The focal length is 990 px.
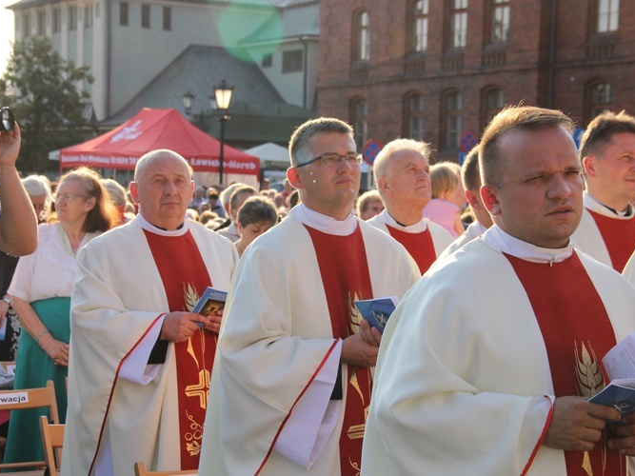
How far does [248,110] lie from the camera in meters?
47.1

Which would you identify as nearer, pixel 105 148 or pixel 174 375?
pixel 174 375

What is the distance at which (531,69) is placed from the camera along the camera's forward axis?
32275 mm

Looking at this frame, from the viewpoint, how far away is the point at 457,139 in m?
35.1

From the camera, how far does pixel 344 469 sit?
174 inches

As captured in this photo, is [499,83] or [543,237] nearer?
[543,237]

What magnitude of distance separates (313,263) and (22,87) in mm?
39957

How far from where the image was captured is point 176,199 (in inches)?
225

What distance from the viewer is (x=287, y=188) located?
18.8 metres

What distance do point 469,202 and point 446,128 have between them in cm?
3038

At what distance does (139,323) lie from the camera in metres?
5.32

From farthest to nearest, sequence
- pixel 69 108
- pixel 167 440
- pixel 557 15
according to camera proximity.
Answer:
1. pixel 69 108
2. pixel 557 15
3. pixel 167 440

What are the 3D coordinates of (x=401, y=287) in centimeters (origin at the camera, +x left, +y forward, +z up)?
(-41, 486, -24)

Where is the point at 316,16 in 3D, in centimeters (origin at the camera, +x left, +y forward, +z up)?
(5, 5147, 1148)

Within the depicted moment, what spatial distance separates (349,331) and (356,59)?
35540 millimetres

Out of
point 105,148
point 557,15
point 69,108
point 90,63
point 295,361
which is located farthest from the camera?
point 90,63

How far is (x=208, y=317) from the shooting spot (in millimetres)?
5268

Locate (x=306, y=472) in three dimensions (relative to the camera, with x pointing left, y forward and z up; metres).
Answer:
(0.05, 4.33, -1.02)

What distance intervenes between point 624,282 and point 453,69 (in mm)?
32395

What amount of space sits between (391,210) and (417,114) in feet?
100

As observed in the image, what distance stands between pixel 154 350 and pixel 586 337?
9.45 feet

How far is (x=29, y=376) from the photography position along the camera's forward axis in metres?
6.87

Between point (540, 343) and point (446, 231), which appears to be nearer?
point (540, 343)
